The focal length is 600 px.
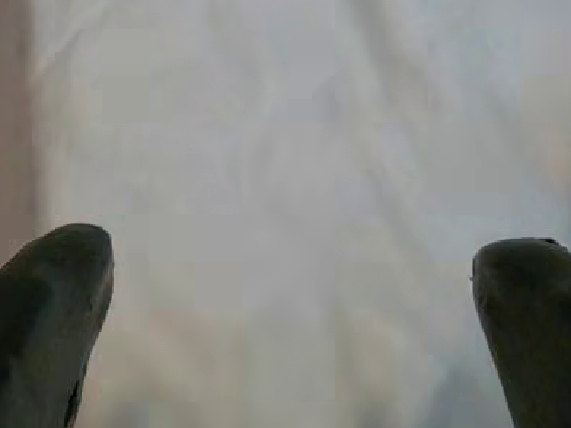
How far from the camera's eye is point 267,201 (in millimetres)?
196

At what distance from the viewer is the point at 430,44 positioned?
0.23m

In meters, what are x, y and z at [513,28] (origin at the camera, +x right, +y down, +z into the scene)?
(0.087, -0.071, 0.233)

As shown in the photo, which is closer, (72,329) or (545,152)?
(72,329)

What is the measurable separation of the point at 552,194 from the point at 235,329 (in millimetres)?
113

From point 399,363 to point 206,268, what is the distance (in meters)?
0.06

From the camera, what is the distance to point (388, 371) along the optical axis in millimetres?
178

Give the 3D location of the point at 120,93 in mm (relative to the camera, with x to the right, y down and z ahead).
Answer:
(-61, -45, 217)

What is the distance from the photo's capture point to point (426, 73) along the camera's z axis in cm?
22.2

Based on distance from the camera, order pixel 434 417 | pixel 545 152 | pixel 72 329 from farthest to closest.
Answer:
1. pixel 545 152
2. pixel 434 417
3. pixel 72 329

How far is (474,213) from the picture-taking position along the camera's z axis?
0.648 ft

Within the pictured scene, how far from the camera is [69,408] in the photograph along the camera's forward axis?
8.3cm

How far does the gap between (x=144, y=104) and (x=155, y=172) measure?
0.03 meters

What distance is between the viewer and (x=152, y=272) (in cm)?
18.3

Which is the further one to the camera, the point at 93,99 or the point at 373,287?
the point at 93,99

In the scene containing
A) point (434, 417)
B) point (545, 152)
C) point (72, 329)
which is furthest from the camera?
point (545, 152)

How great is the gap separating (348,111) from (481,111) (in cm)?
4.7

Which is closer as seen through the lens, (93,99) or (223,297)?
(223,297)

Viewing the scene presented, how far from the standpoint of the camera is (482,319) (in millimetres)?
102

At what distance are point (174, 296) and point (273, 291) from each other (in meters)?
0.03

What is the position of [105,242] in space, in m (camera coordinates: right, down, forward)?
(-0.031, 0.005, 0.101)

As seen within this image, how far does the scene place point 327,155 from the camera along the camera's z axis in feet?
0.67

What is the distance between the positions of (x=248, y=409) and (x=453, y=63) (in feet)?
0.47
